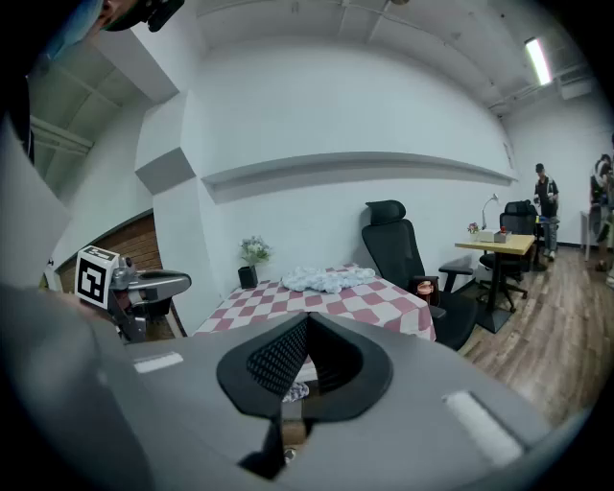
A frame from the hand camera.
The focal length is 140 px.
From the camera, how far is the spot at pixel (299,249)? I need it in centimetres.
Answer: 98.3 cm
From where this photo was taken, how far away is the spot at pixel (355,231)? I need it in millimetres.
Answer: 1010 mm
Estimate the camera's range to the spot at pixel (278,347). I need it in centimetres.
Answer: 7.1 cm
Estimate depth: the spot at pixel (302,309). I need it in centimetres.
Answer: 50.8 cm
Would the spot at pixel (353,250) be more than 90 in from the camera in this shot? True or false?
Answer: False
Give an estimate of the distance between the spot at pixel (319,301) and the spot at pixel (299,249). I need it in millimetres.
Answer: 488 mm
